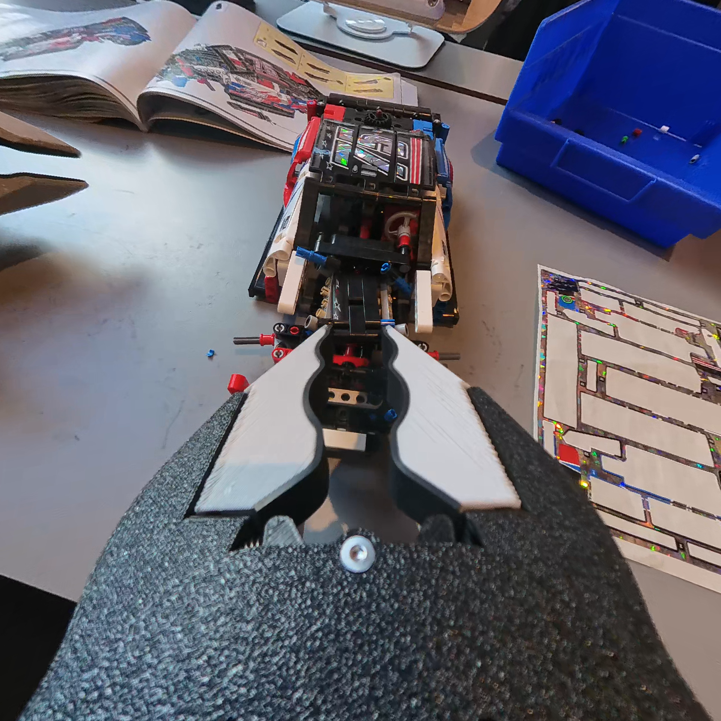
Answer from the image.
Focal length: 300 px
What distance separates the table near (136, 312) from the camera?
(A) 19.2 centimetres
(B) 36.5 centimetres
(A) 19.2 centimetres
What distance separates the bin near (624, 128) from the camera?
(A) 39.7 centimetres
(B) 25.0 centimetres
(A) 39.7 centimetres
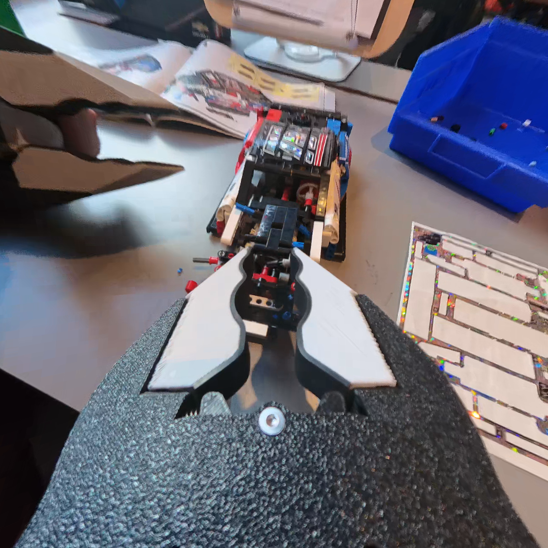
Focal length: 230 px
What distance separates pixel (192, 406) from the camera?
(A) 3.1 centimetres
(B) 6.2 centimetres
(B) 6.2 centimetres
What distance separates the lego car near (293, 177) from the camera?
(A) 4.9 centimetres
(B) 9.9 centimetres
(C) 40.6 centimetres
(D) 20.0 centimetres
(D) 20.0 centimetres
